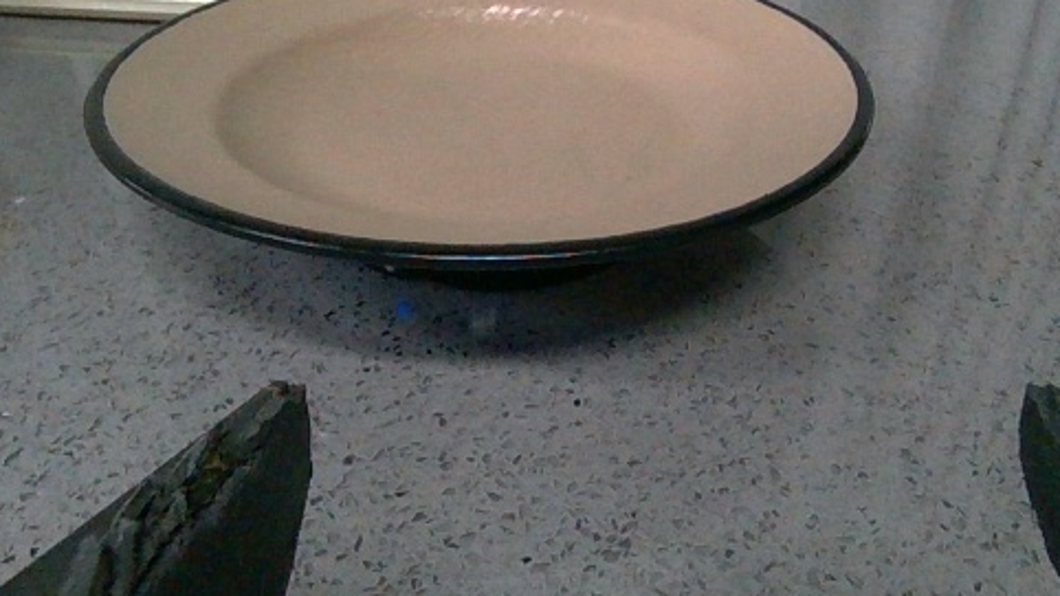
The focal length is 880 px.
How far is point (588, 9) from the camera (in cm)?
33.6
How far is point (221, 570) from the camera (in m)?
0.079
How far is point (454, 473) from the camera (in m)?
0.187
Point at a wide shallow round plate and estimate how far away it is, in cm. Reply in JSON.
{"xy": [478, 113], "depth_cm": 30.5}
